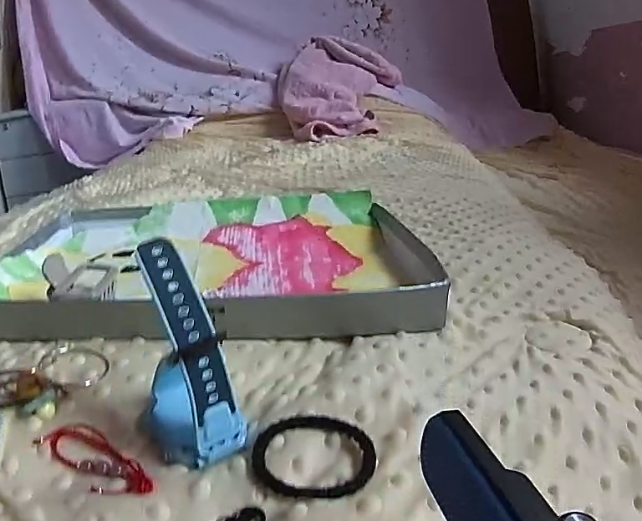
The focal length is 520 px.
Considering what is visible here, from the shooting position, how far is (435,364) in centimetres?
30.1

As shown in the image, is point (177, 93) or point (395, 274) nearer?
point (395, 274)

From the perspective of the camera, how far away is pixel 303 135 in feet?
3.946

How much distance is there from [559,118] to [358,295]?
169.7cm

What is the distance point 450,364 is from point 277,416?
11.5 centimetres

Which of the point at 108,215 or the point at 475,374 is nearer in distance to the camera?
the point at 475,374

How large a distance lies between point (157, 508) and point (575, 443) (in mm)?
200

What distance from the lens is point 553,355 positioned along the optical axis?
1.004ft

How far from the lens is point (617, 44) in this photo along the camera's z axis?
4.033 feet

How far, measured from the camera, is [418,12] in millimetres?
1651

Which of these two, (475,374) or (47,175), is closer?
(475,374)

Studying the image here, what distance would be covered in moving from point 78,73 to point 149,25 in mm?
288

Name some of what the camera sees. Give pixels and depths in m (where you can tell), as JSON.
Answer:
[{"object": "red string bracelet", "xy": [99, 461]}, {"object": "blue watch", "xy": [194, 398], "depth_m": 0.209}, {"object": "bead", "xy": [24, 386], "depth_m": 0.231}, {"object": "black hair tie", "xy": [314, 454]}, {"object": "grey metal tray", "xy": [332, 307], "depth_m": 0.326}, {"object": "pink cloth", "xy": [325, 97], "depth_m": 1.293}]

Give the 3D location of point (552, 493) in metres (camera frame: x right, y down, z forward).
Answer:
(0.109, 0.100, 0.196)

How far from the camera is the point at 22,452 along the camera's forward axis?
213 millimetres

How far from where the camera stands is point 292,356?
0.320 m

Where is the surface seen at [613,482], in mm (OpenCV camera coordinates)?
(146, 100, 199)

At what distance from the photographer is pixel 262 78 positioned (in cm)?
146.7
